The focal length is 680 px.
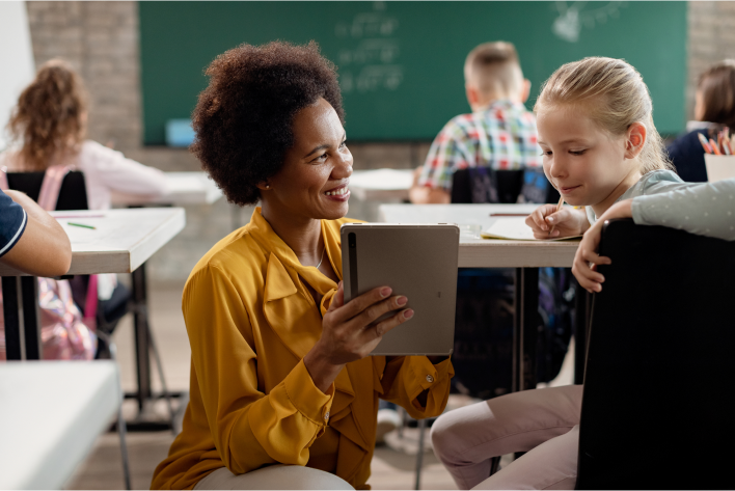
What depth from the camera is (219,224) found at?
4812 millimetres

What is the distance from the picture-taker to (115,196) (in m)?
2.62

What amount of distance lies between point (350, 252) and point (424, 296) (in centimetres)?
12

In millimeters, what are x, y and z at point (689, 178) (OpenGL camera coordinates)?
(898, 188, -1889)

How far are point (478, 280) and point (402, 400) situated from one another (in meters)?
0.98

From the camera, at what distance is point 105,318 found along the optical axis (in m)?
2.38

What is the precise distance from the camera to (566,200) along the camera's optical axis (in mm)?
1142

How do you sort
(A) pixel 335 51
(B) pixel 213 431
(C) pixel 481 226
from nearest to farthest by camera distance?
(B) pixel 213 431, (C) pixel 481 226, (A) pixel 335 51

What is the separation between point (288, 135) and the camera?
1081 millimetres

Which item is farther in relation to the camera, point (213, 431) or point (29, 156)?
point (29, 156)

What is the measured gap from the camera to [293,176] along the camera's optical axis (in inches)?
43.3

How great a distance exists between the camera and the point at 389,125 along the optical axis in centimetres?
470

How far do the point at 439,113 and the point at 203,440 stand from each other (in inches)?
154

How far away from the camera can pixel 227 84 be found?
3.53 ft

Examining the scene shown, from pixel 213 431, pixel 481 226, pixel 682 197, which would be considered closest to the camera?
pixel 682 197

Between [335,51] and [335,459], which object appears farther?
[335,51]

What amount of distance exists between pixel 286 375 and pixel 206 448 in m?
0.17

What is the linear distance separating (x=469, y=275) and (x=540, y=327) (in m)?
0.26

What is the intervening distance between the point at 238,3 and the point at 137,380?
9.53ft

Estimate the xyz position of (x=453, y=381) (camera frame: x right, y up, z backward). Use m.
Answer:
(0.27, -0.43, -2.14)

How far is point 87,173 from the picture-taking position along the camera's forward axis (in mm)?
2510

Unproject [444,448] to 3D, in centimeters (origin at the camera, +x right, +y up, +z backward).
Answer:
(13, -35, -118)

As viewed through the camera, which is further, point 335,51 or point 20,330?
point 335,51
